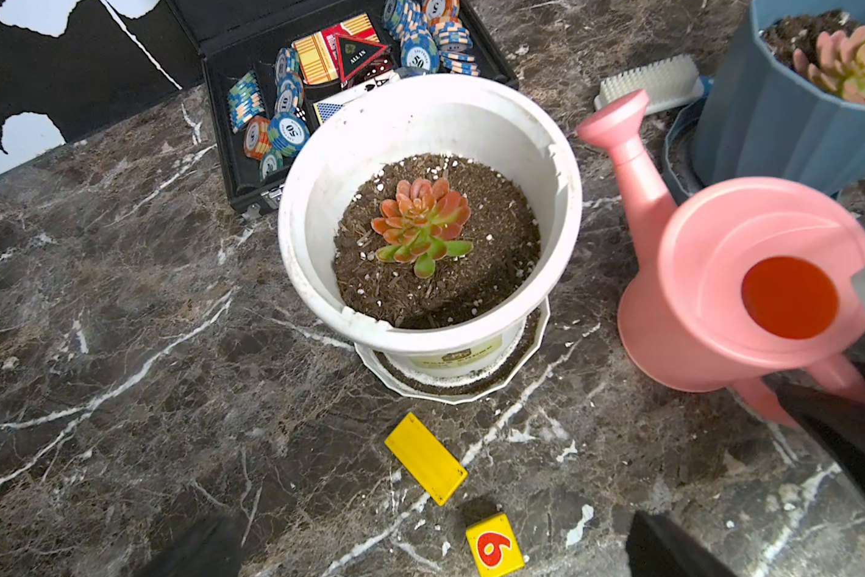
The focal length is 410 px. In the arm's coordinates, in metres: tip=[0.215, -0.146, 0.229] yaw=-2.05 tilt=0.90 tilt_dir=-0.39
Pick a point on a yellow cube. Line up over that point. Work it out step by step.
Yellow cube: pixel (491, 547)
Spot straight below the gripper: (466, 509)
Error right in the image ~ 0.016 m
Error up in the image ~ -0.019 m
Image right, in the arm's axes = (cos(yaw), sin(yaw)) = (cos(-2.05), sin(-2.05)) = (-0.461, -0.887)
Image up, in the arm's axes = (-sin(yaw), cos(yaw)) = (0.887, -0.461)
Move = error right * image right + error up * image up = 0.016 * (-0.461, -0.887) + (-0.019) * (0.887, -0.461) = (-0.024, -0.005) m
Goal = tip + move = (0.215, -0.146) + (-0.024, -0.005) = (0.191, -0.151) m
Distance to move = sqrt((-0.024)**2 + (-0.005)**2) = 0.025 m
Lined up to begin with (within 0.02 m)? 0.025 >= 0.02, so no
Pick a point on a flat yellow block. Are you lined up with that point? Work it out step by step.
Flat yellow block: pixel (424, 458)
Spot straight below the gripper: (466, 509)
Error right in the image ~ -0.029 m
Error up in the image ~ 0.031 m
Image right, in the arm's axes = (cos(yaw), sin(yaw)) = (cos(-2.05), sin(-2.05)) = (-0.461, -0.887)
Image up, in the arm's axes = (-sin(yaw), cos(yaw)) = (0.887, -0.461)
Move = error right * image right + error up * image up = -0.029 * (-0.461, -0.887) + 0.031 * (0.887, -0.461) = (0.041, 0.011) m
Goal = tip + move = (0.215, -0.146) + (0.041, 0.011) = (0.256, -0.135) m
Distance to move = sqrt(0.041**2 + 0.011**2) = 0.042 m
Lined up (within 0.02 m)? 0.042 >= 0.02, so no
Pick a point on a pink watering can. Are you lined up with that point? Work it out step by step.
Pink watering can: pixel (706, 262)
Spot straight below the gripper: (466, 509)
Error right in the image ~ 0.134 m
Error up in the image ~ 0.111 m
Image right, in the arm's axes = (cos(yaw), sin(yaw)) = (cos(-2.05), sin(-2.05)) = (-0.461, -0.887)
Image up, in the arm's axes = (-sin(yaw), cos(yaw)) = (0.887, -0.461)
Move = error right * image right + error up * image up = 0.134 * (-0.461, -0.887) + 0.111 * (0.887, -0.461) = (0.037, -0.170) m
Goal = tip + move = (0.215, -0.146) + (0.037, -0.170) = (0.252, -0.316) m
Distance to move = sqrt(0.037**2 + (-0.170)**2) = 0.174 m
Lined up (within 0.02 m)? 0.174 >= 0.02, so no
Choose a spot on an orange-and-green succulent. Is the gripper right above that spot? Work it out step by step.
Orange-and-green succulent: pixel (421, 225)
Spot straight below the gripper: (466, 509)
Error right in the image ~ -0.016 m
Error up in the image ~ 0.144 m
Image right, in the arm's axes = (cos(yaw), sin(yaw)) = (cos(-2.05), sin(-2.05)) = (-0.461, -0.887)
Image up, in the arm's axes = (-sin(yaw), cos(yaw)) = (0.887, -0.461)
Move = error right * image right + error up * image up = -0.016 * (-0.461, -0.887) + 0.144 * (0.887, -0.461) = (0.135, -0.052) m
Goal = tip + move = (0.215, -0.146) + (0.135, -0.052) = (0.350, -0.198) m
Distance to move = sqrt(0.135**2 + (-0.052)**2) = 0.145 m
Lined up (within 0.02 m)? 0.145 >= 0.02, so no
